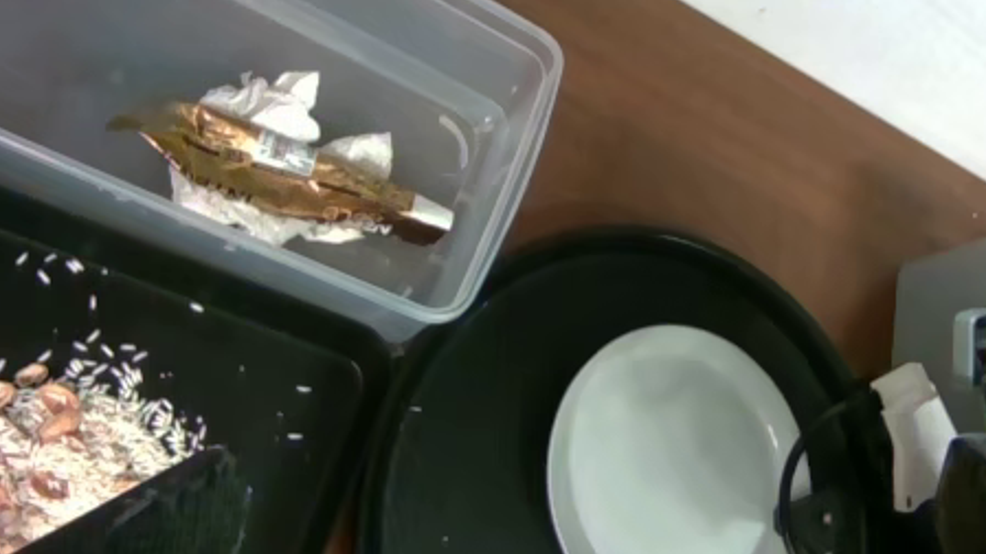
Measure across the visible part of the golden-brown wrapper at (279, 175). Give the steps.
Physical size ≈ 3.8 cm
Opposite edges: (267, 209), (293, 141)
Size in pixels = √((293 - 267)² + (209 - 141)²) = 73 px
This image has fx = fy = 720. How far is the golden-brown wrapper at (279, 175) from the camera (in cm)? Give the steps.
Distance = focal length · physical size / size in pixels = 720 · 3.8 / 73 = 37.5 cm
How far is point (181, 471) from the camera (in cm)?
8.2
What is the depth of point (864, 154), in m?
0.656
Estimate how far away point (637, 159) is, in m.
0.544
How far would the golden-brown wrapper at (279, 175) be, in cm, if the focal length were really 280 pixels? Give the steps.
Distance = focal length · physical size / size in pixels = 280 · 3.8 / 73 = 14.6 cm
